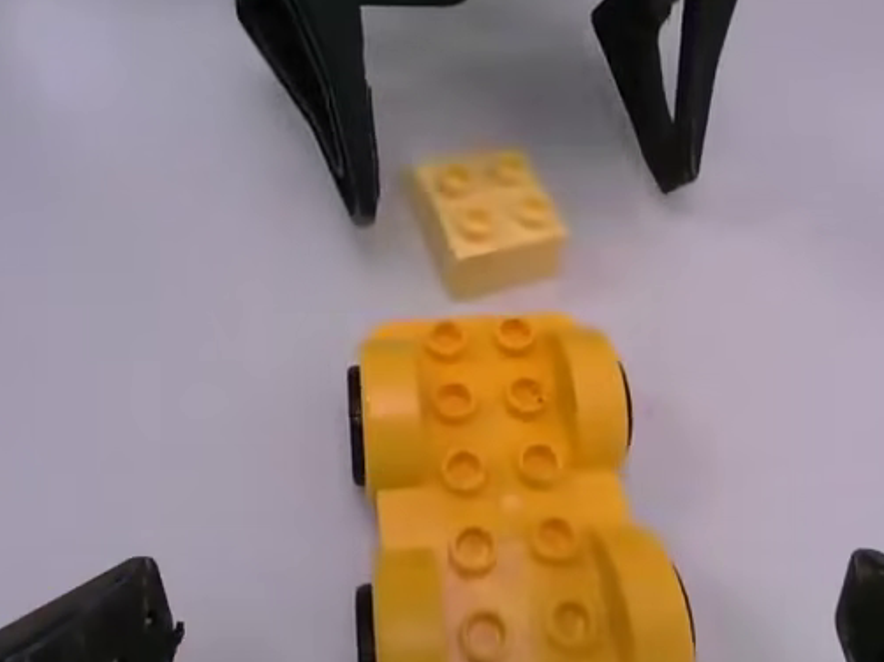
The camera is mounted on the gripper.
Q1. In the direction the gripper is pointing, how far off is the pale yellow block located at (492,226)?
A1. 4.2 inches.

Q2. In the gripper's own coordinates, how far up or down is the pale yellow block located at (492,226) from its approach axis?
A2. 0.8 inches up.

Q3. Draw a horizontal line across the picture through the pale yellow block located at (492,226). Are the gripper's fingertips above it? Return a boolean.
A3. False.

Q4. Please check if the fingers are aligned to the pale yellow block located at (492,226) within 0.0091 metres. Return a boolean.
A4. False

